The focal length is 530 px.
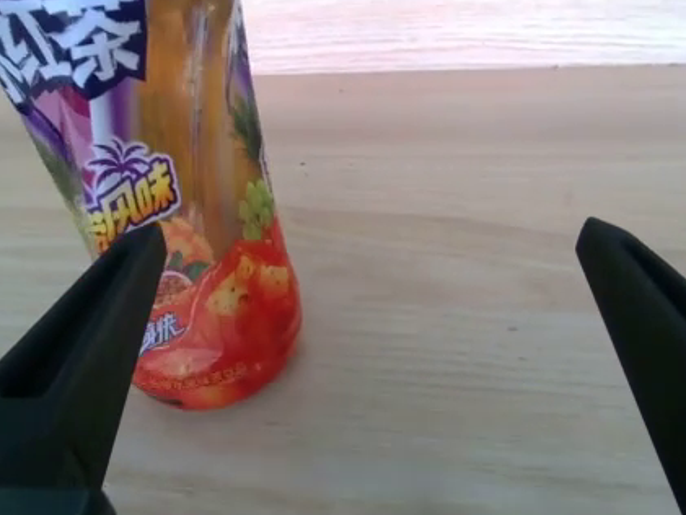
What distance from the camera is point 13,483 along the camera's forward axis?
62 millimetres

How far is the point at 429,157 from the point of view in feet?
0.933

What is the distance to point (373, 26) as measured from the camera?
15.13 inches

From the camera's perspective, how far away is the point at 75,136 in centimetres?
11.8

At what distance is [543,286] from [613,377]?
45mm

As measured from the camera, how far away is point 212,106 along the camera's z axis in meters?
0.128

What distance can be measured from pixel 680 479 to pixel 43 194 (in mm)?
306

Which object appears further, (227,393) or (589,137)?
(589,137)

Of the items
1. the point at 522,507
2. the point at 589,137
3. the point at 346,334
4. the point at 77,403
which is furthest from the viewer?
the point at 589,137

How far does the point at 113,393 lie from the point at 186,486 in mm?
72

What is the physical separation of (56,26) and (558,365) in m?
0.163

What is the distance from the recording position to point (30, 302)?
216mm

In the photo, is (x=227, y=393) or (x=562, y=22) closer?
(x=227, y=393)

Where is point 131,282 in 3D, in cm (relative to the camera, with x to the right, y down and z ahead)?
(-3.9, 0.5, 9.8)

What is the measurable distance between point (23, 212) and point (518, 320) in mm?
247

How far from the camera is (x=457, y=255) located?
0.719 feet

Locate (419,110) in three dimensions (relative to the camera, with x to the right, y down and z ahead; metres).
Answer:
(0.047, -0.092, 0.333)

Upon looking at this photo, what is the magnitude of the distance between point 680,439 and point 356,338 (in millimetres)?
114

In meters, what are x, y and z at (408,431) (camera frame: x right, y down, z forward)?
(0.019, 0.051, 0.156)

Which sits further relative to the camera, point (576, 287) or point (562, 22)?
point (562, 22)

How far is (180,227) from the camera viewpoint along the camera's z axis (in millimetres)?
137

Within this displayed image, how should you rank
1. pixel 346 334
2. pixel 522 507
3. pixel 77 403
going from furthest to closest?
pixel 346 334, pixel 522 507, pixel 77 403

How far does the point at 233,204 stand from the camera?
0.143 m
